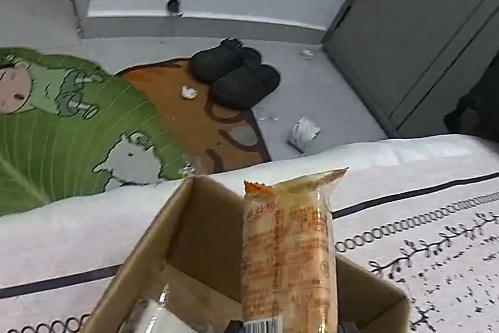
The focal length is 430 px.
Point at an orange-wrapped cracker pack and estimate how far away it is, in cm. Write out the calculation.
Pixel: (289, 255)
Edges: (241, 290), (336, 290)
Size in pixels = 336 - 241 = 95 px
True size ≈ 3.3 cm
Depth = focal length · true size / size in pixels = 430 · 3.3 / 95 = 14.9 cm
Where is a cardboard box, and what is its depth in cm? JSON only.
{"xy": [193, 239], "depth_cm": 26.6}
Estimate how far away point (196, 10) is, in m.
1.17
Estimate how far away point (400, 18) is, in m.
1.26
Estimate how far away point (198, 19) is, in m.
1.18
